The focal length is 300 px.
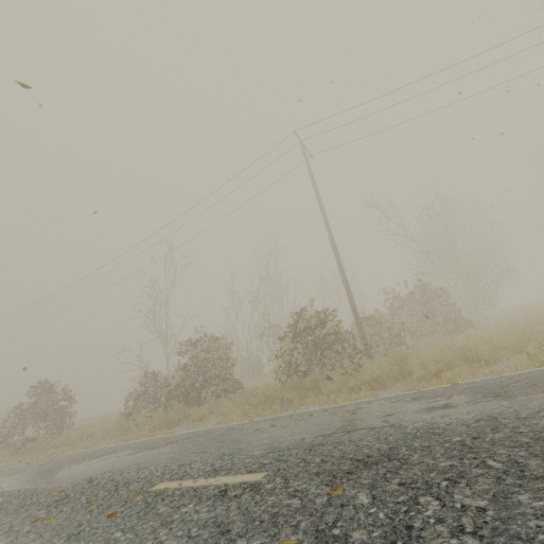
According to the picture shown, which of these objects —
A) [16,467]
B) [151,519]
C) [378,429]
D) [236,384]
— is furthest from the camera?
[236,384]

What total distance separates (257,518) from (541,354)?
6485 millimetres

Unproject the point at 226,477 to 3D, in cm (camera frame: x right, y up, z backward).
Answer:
(-48, -218, -330)

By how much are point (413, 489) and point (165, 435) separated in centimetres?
788

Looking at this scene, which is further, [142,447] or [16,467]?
[16,467]

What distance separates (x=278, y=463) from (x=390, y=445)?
119 centimetres

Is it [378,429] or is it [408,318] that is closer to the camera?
[378,429]

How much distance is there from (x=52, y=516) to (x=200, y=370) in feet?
33.5

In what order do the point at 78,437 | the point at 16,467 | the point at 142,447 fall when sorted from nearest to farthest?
the point at 142,447 < the point at 16,467 < the point at 78,437

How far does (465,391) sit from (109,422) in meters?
17.8

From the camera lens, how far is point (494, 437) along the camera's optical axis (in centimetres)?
251

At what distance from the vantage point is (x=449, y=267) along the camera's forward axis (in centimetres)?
2078

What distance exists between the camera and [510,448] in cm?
224

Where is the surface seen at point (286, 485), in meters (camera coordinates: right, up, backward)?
(0.13, -1.86, -2.68)

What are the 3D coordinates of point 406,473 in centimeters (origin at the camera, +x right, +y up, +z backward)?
(102, -153, -231)

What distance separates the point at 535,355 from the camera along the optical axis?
5870 mm

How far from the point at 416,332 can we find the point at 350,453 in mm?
14703

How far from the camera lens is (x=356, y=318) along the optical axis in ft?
44.9

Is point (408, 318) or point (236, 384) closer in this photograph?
point (236, 384)

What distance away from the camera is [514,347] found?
826cm

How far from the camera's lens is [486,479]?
195cm

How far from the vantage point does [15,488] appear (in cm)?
577

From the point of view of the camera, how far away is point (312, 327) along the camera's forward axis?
1063 centimetres
